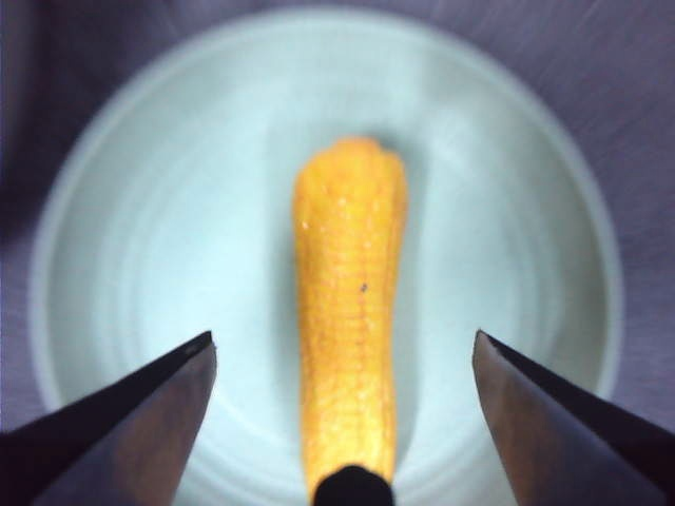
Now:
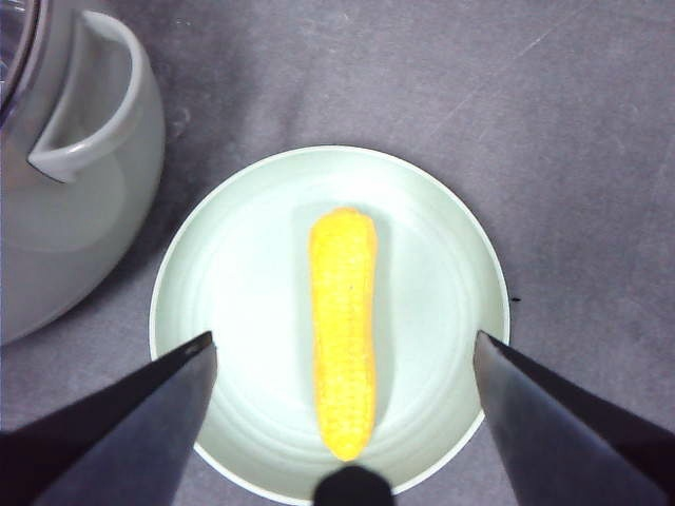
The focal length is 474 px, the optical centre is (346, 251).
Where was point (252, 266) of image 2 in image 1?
[201, 225]
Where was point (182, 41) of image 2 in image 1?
out of view
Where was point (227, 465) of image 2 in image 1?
out of view
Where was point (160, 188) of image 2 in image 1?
[46, 83]
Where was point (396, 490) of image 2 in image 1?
out of view
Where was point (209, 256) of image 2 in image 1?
[128, 209]
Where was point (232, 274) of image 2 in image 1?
[169, 238]
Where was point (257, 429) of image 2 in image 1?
[214, 474]
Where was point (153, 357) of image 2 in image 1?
[39, 382]
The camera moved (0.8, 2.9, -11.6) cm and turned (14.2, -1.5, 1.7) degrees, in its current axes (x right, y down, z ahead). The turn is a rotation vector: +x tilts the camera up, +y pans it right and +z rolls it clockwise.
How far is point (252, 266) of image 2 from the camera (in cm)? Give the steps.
Match in image 1: (201, 225)
Lens distortion: small
Without the rotation = (201, 225) rotated by (-14.2, 1.5, -1.7) degrees = (213, 348)
Disparity in y = 348 − 266 = 82 px
Pixels from centre = 348 − 251 = 97 px
Depth = (focal length × move down − pixels from centre × move ahead) ÷ disparity = (474 × 2.9 − 97 × (-11.6)) ÷ 82 = (1374.6 − (-1125.2)) ÷ 82 = 2499.8 ÷ 82 = 30.5 cm
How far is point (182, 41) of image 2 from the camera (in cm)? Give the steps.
Match in image 1: out of view, so can't triangulate
Estimated depth ≈ 35.2 cm
